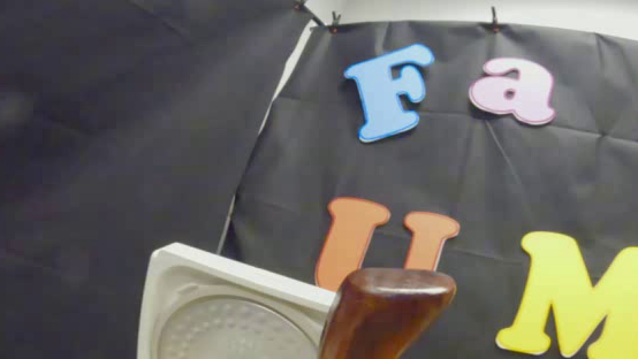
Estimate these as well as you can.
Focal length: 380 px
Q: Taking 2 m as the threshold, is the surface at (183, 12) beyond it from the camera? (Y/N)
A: N
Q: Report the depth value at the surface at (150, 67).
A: approx. 0.925 m
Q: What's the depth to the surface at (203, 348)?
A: approx. 0.284 m
